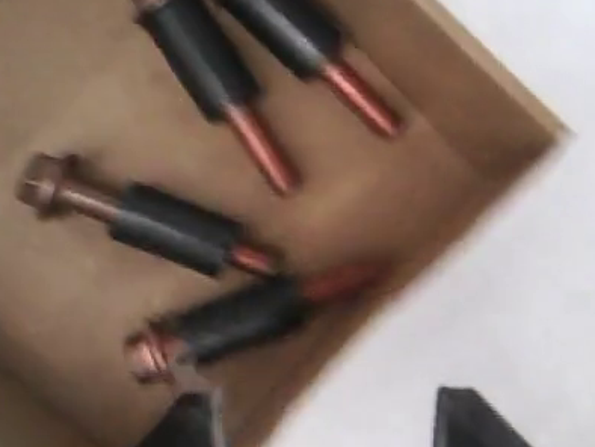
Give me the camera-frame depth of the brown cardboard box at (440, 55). I'd say 7 inches.
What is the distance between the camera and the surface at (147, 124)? Roughly 9 inches from the viewpoint.
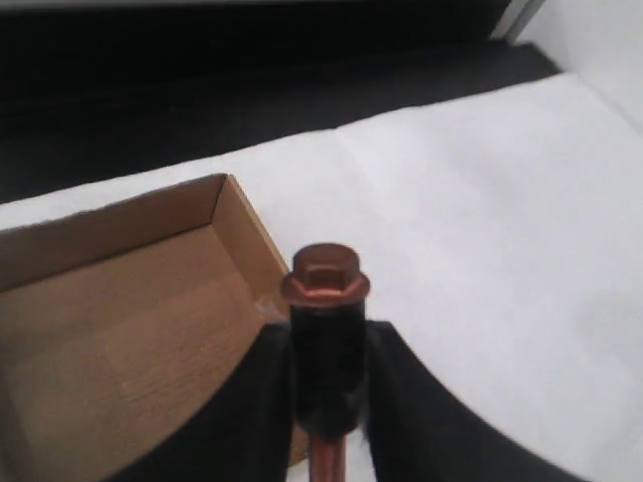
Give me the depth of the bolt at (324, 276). I'd say 4 inches.
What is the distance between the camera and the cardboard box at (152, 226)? Roughly 11 inches from the viewpoint.
